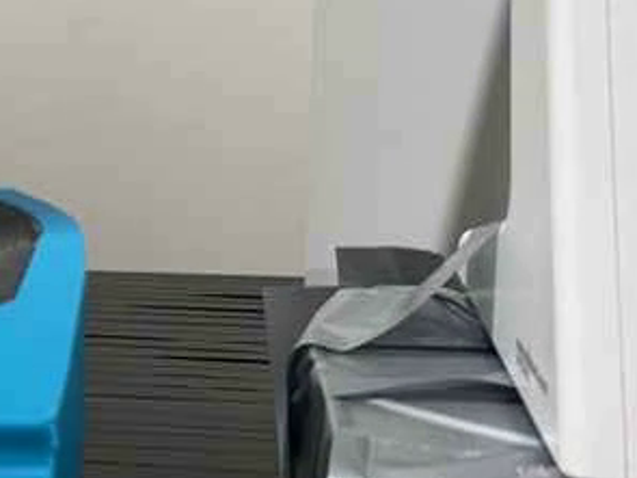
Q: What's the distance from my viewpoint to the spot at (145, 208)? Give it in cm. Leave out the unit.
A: 89.6
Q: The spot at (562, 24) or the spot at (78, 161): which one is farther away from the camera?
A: spot at (78, 161)
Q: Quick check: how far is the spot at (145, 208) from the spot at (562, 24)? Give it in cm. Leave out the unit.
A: 73.4
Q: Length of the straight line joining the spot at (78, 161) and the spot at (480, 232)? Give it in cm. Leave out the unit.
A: 67.9
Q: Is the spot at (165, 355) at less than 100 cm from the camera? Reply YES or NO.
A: YES
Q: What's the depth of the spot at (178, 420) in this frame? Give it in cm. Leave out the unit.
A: 48.8
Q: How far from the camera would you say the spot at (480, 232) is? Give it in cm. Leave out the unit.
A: 27.1
